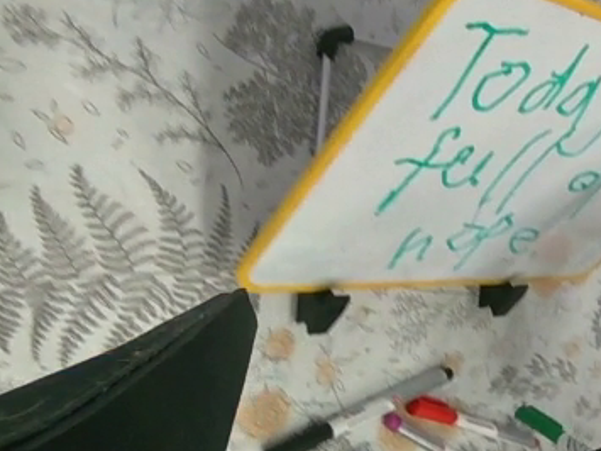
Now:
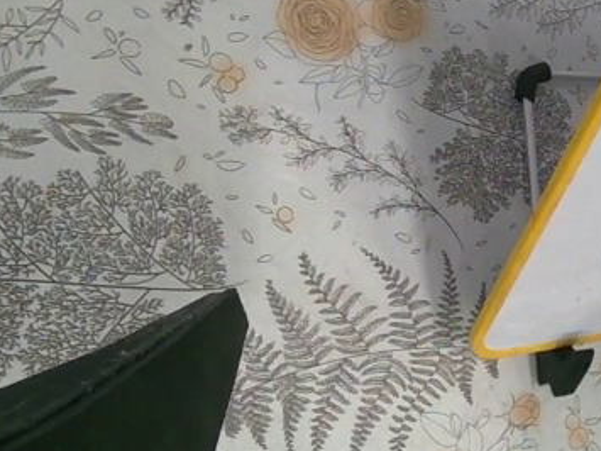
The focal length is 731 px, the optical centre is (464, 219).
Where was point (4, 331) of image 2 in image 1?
out of view
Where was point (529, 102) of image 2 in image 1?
[328, 60]
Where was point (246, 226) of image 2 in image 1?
[18, 129]
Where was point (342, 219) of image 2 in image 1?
[124, 139]
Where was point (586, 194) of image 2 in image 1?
[360, 155]
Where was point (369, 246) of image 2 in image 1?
[148, 170]
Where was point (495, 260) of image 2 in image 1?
[272, 202]
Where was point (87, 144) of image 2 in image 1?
out of view
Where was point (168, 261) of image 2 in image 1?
out of view
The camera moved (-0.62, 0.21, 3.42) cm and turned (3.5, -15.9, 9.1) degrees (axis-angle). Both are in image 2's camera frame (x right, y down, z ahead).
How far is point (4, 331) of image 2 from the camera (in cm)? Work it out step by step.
Same point in image 1: out of view, so can't triangulate
Estimated depth ≈ 27.4 cm
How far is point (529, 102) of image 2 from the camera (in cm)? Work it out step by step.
Same point in image 1: (328, 60)
Lens distortion: small
With the camera's turn undone = (328, 60) rotated by (-3.5, 15.9, -9.1) degrees = (513, 115)
Disparity in x = 513 - 529 = -16 px
Pixels from centre = 513 - 464 = 49 px
Depth = (focal length × move right - pixels from centre × move ahead) / disparity = (731 × (-0.62) - 49 × 3.42) / (-16) = (-453.22 - 167.58) / (-16) = -620.8 / (-16) = 38.8 cm
